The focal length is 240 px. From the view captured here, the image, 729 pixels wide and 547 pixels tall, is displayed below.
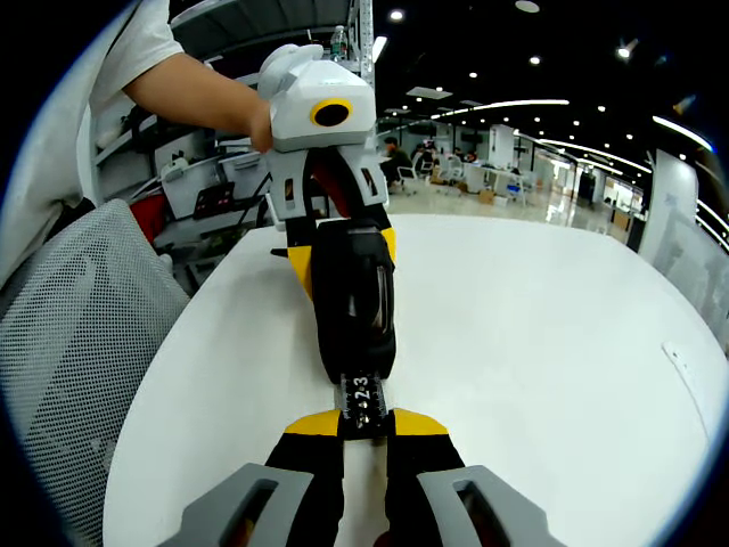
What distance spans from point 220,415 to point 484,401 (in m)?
0.177

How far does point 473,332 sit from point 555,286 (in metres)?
0.168

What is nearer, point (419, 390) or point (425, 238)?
point (419, 390)

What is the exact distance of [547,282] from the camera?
10.16 inches

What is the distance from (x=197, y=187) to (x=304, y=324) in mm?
1287

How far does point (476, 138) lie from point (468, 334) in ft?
20.592

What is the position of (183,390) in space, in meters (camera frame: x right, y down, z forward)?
(-0.144, 0.079, 0.135)

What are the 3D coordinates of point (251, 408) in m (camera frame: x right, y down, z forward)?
(-0.078, 0.079, 0.133)

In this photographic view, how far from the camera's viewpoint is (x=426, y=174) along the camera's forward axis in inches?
181.45

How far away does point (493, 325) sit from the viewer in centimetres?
19.8

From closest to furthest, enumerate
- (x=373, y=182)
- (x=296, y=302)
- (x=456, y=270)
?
(x=373, y=182), (x=296, y=302), (x=456, y=270)

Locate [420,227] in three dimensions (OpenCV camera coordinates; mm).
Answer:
(98, -114, 432)

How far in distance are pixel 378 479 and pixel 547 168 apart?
616.0cm

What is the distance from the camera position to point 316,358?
0.577ft

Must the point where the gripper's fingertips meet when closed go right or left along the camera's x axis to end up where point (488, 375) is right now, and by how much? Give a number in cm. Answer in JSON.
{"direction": "right", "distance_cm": 8.3}

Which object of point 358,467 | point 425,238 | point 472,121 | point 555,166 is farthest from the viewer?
point 472,121

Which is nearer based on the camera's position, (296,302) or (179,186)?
(296,302)

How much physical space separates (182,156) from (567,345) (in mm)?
1554

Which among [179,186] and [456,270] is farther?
[179,186]

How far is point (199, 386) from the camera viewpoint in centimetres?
14.1

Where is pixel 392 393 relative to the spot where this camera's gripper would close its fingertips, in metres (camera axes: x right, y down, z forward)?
(0.012, 0.007, 0.022)

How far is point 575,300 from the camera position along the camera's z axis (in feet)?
0.716

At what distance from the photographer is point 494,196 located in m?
3.767

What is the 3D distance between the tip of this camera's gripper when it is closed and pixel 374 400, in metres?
0.005

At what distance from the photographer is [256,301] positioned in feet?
0.787

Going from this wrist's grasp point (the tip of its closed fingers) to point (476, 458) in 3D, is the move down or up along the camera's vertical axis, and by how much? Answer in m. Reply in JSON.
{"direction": "down", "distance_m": 0.033}

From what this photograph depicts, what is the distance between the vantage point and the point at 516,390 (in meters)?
0.136
